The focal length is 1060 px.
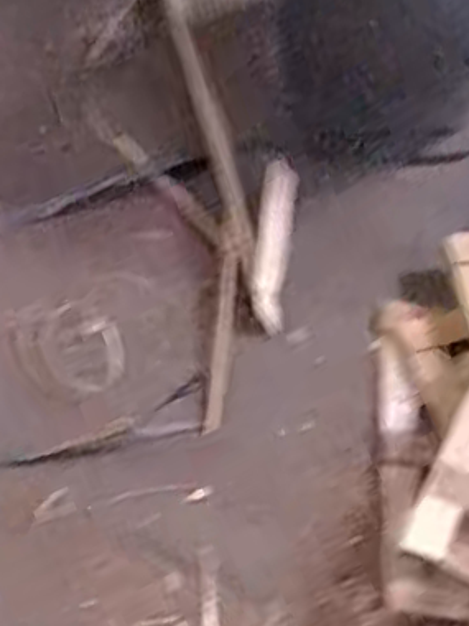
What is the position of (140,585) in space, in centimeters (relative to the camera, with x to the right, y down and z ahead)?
(-5.4, 15.7, 59.9)

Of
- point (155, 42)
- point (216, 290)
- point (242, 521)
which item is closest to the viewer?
point (242, 521)

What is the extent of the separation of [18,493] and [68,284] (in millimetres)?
149

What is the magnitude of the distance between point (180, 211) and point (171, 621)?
29.0 cm

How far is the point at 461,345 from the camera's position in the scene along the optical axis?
0.702 m

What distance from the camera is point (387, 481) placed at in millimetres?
648

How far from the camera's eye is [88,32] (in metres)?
0.836

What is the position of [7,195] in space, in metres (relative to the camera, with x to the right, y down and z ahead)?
(-0.156, -0.080, 0.742)

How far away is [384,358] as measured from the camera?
0.698m

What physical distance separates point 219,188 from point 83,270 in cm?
11.6

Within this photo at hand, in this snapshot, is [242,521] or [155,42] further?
[155,42]

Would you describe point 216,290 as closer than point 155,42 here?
Yes

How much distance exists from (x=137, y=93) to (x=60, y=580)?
1.217 feet

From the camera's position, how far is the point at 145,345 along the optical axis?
0.676 metres

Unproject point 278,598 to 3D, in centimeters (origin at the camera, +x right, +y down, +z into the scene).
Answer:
(2.6, 16.5, 60.1)

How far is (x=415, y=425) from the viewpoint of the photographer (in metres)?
0.674

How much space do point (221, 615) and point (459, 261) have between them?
0.953 ft

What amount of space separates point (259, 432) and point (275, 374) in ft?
0.139

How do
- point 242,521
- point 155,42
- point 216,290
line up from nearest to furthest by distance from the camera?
1. point 242,521
2. point 216,290
3. point 155,42

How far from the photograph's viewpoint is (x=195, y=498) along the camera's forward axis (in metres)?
0.632

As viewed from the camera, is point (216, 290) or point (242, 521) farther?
point (216, 290)

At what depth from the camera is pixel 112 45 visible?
824 mm

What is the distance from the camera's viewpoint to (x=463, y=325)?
707 millimetres
